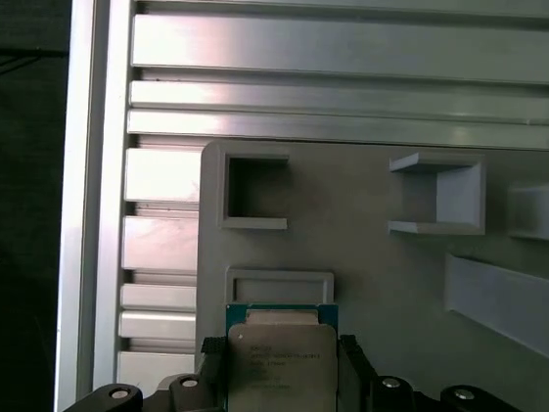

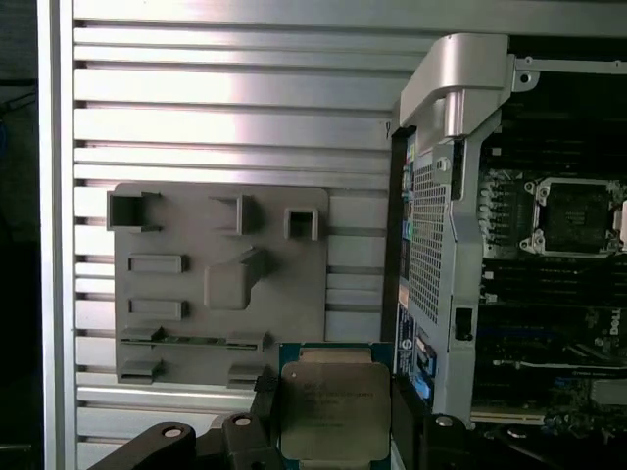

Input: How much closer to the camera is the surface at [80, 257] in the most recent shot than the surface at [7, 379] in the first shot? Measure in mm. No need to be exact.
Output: 625 mm.
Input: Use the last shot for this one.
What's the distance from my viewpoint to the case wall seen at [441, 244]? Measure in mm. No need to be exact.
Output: 255 mm.
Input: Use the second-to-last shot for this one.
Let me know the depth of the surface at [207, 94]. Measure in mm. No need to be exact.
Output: 227 mm.
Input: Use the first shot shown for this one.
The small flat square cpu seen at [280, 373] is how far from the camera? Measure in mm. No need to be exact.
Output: 150 mm.
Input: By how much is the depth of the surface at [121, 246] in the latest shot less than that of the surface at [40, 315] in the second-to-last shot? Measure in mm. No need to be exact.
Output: 643 mm.
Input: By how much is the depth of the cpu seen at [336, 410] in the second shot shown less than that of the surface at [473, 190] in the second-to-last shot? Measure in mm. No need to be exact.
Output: 39 mm.
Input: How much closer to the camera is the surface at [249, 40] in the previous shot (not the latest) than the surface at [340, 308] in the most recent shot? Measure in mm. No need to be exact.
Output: 178 mm.
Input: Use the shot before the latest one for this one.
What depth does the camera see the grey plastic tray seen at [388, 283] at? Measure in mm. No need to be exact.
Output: 224 mm.
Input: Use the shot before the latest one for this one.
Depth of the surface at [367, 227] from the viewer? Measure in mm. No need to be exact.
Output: 223 mm.
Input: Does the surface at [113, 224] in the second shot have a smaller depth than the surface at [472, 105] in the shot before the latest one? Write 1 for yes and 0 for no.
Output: 0
